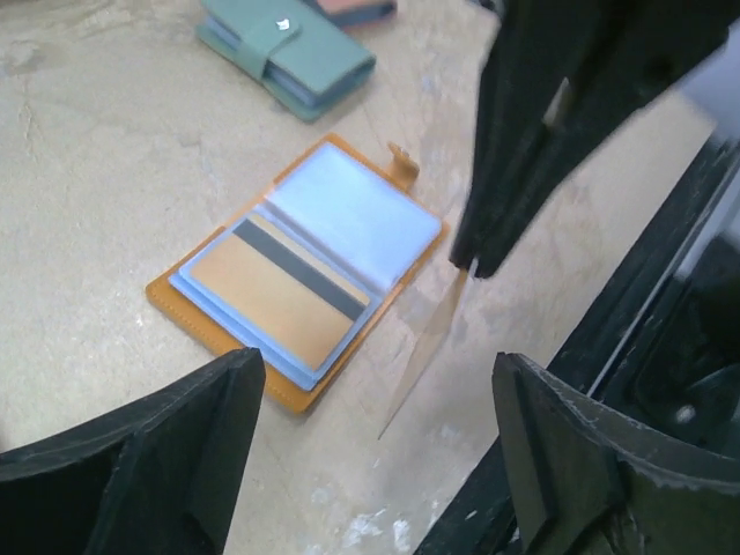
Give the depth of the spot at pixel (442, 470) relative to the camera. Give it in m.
0.266 m
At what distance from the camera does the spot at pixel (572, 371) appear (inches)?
12.4 in
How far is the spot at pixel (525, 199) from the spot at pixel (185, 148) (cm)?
23.6 cm
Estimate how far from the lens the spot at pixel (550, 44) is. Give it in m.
0.121 m
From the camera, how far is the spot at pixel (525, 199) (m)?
0.147 m
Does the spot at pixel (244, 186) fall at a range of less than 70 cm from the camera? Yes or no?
yes
